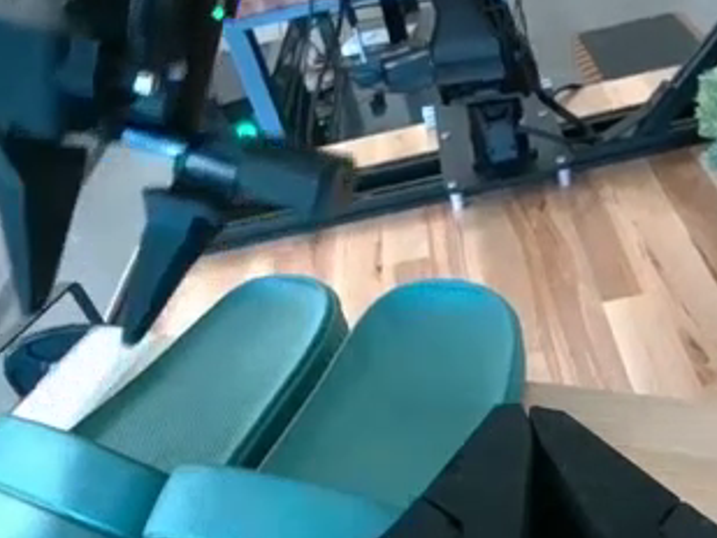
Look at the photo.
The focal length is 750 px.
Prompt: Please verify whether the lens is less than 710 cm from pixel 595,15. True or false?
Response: True

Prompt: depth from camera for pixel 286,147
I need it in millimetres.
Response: 324 mm

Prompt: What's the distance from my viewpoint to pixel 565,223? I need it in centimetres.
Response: 65.4 cm

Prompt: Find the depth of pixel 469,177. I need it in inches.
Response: 28.5 in

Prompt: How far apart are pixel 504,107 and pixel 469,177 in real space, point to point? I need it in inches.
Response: 2.9 in

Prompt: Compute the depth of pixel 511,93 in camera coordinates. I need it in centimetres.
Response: 69.8 cm

